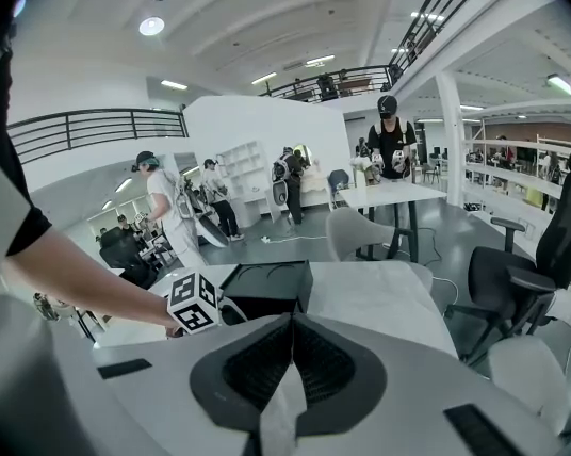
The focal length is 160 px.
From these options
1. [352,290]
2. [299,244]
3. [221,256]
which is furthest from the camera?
[221,256]

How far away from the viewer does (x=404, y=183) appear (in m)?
1.268

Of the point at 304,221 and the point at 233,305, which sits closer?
the point at 233,305

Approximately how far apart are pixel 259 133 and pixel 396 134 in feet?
9.779

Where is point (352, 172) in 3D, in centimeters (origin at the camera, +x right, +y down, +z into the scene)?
(143.1, -122.4, 324.0)

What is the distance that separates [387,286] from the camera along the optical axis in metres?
0.367

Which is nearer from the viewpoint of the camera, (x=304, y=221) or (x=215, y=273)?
(x=215, y=273)

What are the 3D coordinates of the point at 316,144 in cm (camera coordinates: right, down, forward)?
(65.7, -179.2, 319.7)

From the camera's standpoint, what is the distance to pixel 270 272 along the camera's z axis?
1.512 ft

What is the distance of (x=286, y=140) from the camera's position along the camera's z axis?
330.1 cm

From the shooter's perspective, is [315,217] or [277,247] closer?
[277,247]

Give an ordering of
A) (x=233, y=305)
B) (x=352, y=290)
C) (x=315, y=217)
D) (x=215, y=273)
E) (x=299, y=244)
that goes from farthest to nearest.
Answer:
(x=315, y=217), (x=299, y=244), (x=215, y=273), (x=352, y=290), (x=233, y=305)

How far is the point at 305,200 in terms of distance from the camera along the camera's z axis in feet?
12.154

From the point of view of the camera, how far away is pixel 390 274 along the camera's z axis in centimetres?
39.9

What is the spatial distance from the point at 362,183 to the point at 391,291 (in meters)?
1.012

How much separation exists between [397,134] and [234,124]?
11.454ft

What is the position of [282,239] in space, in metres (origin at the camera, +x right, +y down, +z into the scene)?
(-0.047, 0.196, 2.808)

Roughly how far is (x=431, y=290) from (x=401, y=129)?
1.434 m

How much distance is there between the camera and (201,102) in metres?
3.308

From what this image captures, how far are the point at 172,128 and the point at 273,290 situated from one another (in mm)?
5274

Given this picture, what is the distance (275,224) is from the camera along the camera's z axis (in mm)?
3649

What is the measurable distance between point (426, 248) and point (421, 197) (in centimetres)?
101.8

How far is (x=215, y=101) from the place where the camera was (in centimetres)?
322.6
